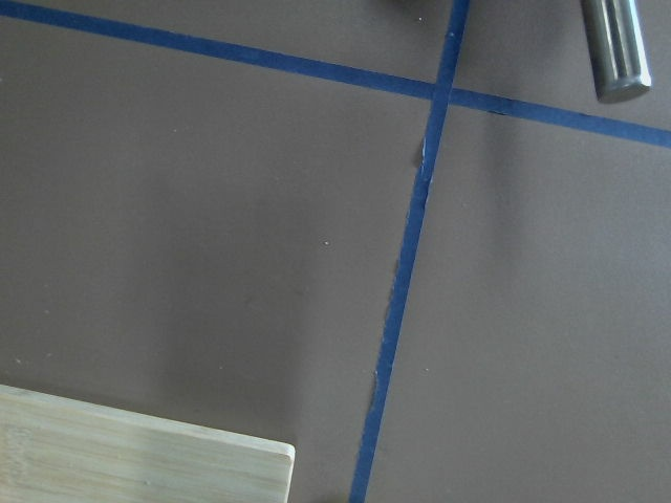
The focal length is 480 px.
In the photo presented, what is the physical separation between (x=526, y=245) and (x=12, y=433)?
0.345 meters

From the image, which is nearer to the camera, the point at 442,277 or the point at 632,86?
the point at 632,86

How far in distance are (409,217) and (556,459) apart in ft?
0.596

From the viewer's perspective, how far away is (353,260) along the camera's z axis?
308 mm

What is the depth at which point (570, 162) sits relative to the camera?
0.992 ft

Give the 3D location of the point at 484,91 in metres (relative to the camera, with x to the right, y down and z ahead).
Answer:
(0.092, -0.099, 0.301)

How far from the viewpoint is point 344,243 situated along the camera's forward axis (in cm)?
30.8

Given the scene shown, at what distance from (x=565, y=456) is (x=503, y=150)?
0.199 m

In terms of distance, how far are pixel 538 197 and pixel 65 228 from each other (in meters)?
0.301

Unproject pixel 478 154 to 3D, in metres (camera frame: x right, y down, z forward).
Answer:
(0.089, -0.060, 0.303)

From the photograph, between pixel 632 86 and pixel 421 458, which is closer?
pixel 632 86

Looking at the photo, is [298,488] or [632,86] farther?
[298,488]

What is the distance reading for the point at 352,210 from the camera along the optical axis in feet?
1.006

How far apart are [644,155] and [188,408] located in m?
0.330

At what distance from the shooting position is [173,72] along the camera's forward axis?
0.306 m

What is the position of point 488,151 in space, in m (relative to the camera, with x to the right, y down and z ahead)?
(0.095, -0.062, 0.303)

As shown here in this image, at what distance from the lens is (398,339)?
309 mm

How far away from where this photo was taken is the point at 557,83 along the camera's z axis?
0.300 meters

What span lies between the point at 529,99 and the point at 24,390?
1.218ft

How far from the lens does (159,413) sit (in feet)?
1.033

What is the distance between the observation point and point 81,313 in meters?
0.314
